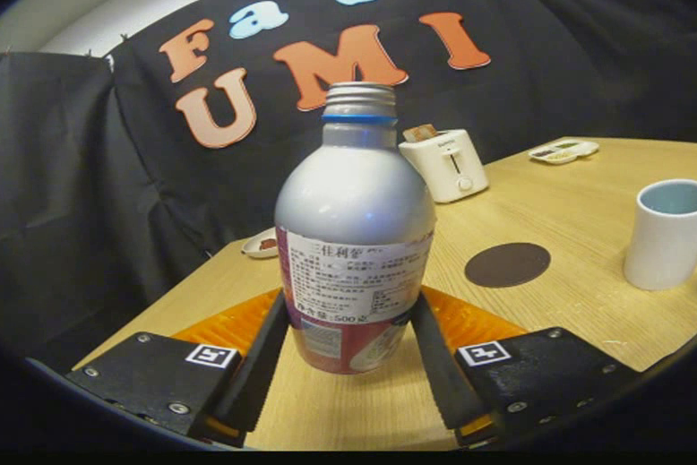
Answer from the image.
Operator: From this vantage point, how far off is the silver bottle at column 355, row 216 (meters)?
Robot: I'd estimate 0.091 meters.
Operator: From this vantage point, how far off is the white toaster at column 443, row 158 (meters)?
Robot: I'd estimate 0.546 meters.
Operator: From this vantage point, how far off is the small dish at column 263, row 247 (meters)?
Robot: I'd estimate 0.627 meters.
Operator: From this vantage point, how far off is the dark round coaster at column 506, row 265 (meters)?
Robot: I'd estimate 0.270 meters.
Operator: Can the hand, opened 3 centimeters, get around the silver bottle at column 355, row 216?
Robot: Nope.
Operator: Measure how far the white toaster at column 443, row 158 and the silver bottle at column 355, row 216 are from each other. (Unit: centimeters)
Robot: Somewhere around 50.2 centimeters.
